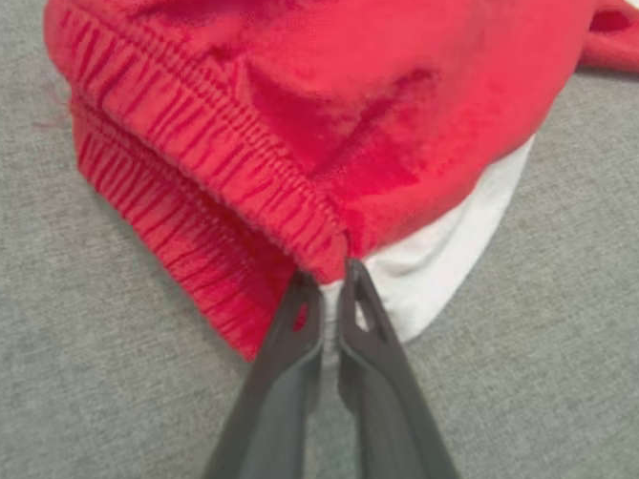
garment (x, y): [327, 63]
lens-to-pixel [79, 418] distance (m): 0.097
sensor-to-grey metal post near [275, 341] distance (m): Grey metal post not visible
